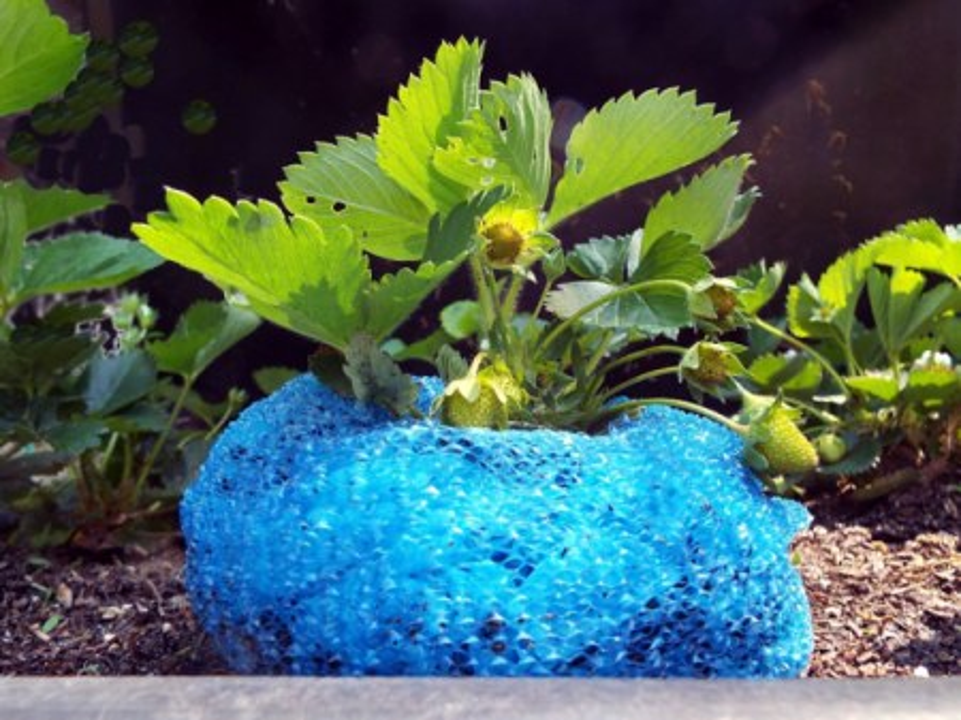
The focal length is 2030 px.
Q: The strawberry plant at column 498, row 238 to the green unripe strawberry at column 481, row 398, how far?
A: 63 mm
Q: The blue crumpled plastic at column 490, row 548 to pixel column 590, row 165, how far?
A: 167 mm
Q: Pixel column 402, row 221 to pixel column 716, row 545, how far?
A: 178 mm
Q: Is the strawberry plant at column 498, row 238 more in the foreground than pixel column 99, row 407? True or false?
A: true
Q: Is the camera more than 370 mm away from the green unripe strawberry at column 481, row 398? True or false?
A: true
